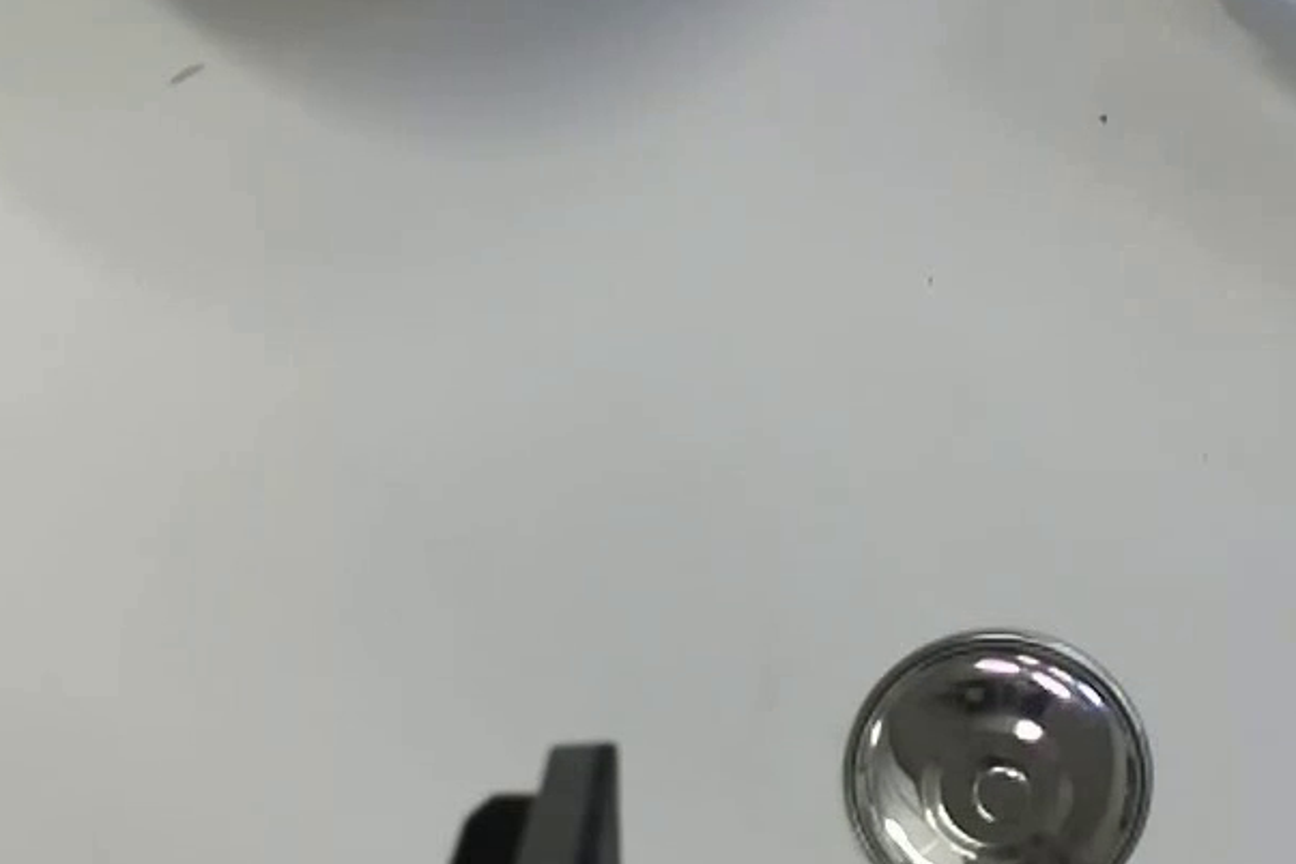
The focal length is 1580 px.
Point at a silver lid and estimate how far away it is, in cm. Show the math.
Location: (996, 798)
Endpoints: (843, 779), (1150, 779)
Span in the image = 1150 - 843 = 307 px
True span ≈ 9.5 cm
Depth = focal length × true span / span in the image = 1580 × 9.5 / 307 = 48.9 cm
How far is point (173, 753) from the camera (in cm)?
52.9
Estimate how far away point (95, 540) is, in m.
0.523
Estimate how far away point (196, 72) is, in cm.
50.2
